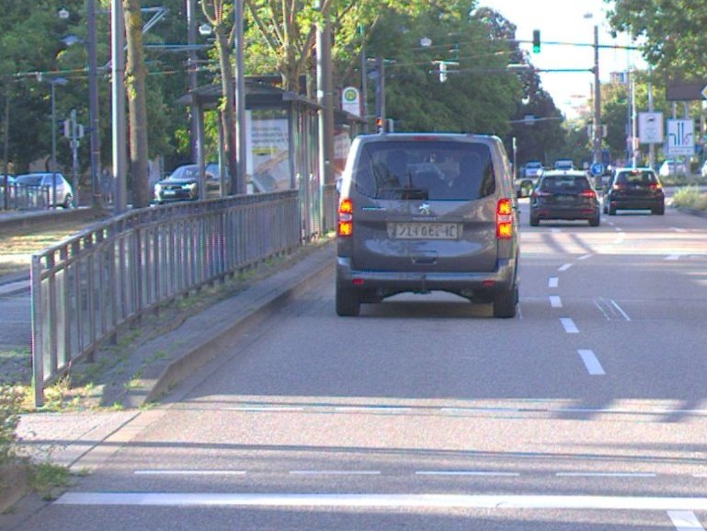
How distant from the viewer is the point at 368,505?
14.6 metres

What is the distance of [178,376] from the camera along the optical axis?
70.6 feet

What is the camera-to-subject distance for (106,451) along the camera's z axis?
1735 cm

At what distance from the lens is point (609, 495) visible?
595 inches

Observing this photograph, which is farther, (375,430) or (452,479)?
(375,430)

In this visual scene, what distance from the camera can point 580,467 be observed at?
53.6 ft

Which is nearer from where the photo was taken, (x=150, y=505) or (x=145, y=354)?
(x=150, y=505)

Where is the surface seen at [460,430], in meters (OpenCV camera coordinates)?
(0.63, 0.96, 18.55)

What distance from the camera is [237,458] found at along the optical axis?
1680 cm

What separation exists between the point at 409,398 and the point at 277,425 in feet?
7.67

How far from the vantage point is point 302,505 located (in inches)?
573

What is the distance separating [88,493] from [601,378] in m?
8.31

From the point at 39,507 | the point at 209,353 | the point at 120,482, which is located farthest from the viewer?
the point at 209,353

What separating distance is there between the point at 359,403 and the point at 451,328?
9.63m

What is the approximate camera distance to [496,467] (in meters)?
16.3

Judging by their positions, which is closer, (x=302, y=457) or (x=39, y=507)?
(x=39, y=507)

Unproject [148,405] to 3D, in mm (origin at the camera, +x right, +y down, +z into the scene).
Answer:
(-1300, 883, 20131)

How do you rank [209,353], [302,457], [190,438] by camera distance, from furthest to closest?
[209,353] > [190,438] > [302,457]

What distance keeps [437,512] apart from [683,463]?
106 inches

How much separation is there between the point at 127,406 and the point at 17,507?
641cm

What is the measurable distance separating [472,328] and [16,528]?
16584 millimetres

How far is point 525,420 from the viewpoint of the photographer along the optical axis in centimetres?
1930

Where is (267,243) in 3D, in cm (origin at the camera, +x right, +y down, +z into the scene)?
(-101, -26, 3729)
